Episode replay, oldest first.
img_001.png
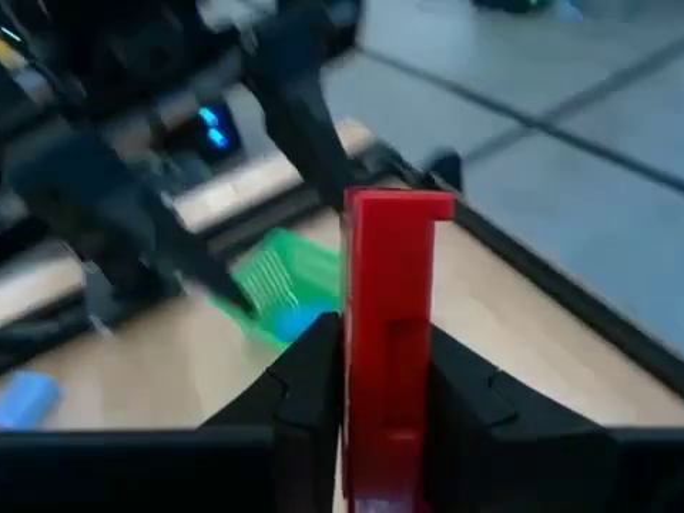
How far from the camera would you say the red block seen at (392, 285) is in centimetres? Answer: Somewhere near 7.6 centimeters.
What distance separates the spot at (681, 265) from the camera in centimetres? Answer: The camera is 143.2 centimeters from the spot at (681, 265).
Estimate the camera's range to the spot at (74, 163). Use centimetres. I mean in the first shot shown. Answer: About 13.4 centimeters.
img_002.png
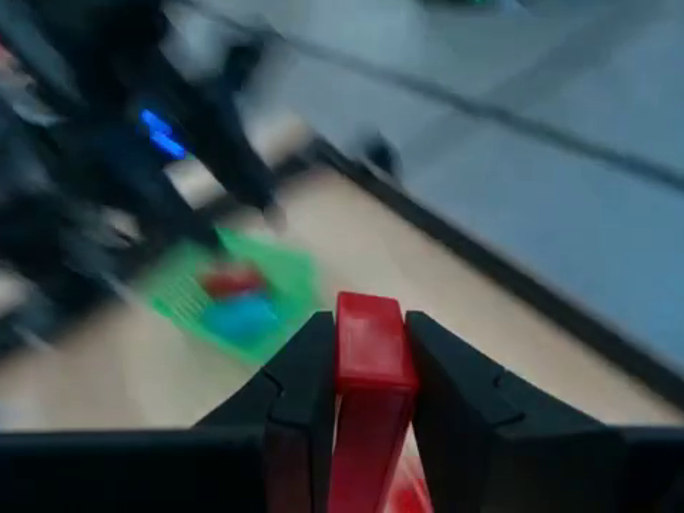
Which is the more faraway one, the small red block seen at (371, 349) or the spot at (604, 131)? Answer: The spot at (604, 131), it's more distant.
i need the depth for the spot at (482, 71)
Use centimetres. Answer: Its depth is about 252.6 centimeters.
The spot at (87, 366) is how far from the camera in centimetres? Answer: Roughly 49.3 centimeters.
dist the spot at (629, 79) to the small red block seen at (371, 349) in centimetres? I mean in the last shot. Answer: Roughly 258.1 centimeters.
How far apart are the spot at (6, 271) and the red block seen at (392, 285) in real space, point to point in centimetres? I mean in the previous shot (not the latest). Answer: About 16.3 centimeters apart.
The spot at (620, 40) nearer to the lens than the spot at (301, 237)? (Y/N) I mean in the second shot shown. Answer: N
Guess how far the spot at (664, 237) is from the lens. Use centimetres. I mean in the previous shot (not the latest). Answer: That's 152.3 centimeters.
